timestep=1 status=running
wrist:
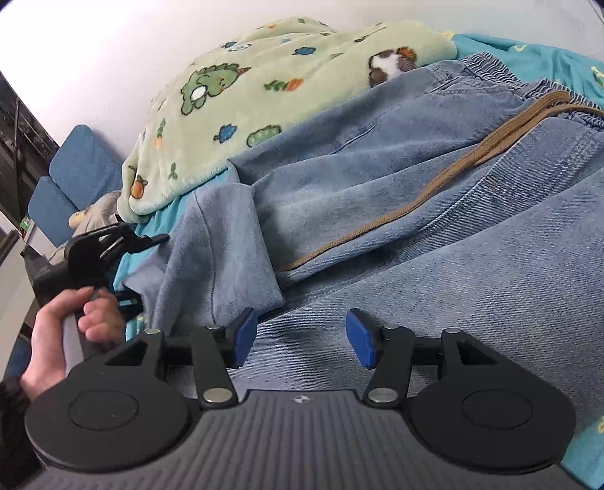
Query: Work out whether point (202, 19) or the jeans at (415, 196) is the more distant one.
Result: point (202, 19)
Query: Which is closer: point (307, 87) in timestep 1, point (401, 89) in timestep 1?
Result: point (401, 89) in timestep 1
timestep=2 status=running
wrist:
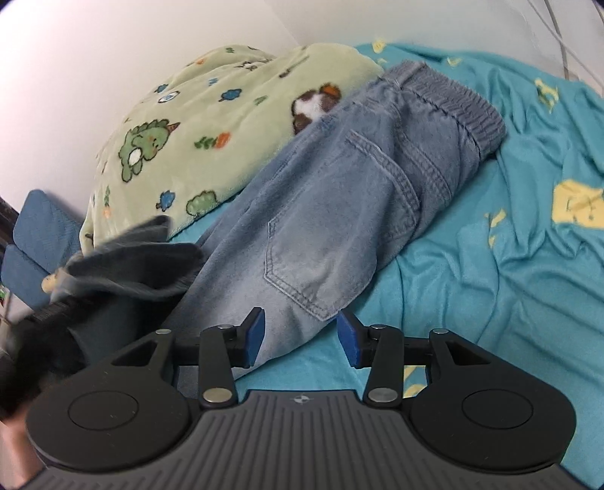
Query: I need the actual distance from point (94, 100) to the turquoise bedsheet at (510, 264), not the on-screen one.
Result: 1280 millimeters
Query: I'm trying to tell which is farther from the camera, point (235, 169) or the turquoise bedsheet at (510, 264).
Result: point (235, 169)
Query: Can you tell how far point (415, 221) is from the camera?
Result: 211 millimeters
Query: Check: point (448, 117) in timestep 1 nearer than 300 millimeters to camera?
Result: yes
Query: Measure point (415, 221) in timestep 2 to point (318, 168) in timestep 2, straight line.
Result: 119 millimeters
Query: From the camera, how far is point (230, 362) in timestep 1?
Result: 87 millimeters
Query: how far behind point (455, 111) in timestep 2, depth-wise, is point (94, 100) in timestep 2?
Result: 566 millimeters
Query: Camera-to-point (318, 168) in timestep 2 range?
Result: 284 millimeters
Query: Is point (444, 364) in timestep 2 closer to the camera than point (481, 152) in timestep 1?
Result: yes
